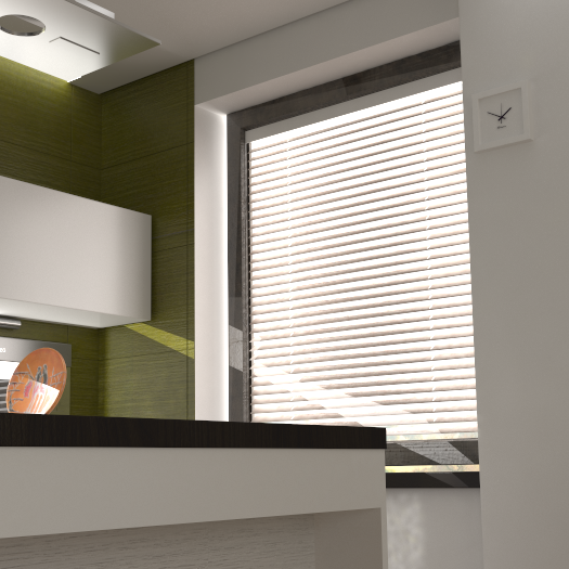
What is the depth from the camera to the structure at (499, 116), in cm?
285.0
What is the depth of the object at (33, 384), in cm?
218.2
